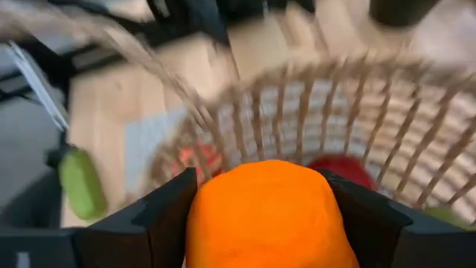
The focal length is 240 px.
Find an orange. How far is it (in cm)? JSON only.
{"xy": [265, 222], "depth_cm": 7.3}
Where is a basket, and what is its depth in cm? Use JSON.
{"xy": [382, 110], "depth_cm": 22.7}
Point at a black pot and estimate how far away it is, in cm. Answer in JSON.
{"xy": [397, 13], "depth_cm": 34.8}
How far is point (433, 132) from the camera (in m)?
0.219
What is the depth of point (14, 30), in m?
0.394
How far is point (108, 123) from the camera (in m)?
0.433
